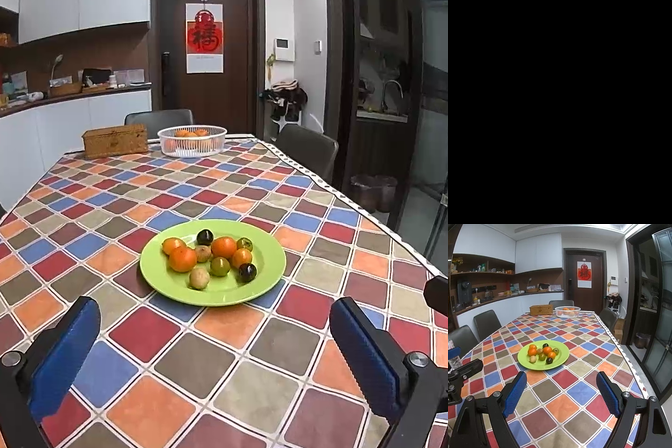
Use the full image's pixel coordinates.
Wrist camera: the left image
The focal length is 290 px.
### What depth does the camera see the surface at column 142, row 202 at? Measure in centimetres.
I'd say 64.1cm.

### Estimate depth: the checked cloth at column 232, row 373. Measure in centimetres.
The camera is 27.3cm from the checked cloth at column 232, row 373.

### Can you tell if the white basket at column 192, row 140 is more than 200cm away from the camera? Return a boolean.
False

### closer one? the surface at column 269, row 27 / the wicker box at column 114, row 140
That's the wicker box at column 114, row 140.

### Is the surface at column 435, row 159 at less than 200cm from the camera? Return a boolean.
True

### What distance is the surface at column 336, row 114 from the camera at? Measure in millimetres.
Depth: 1896mm.

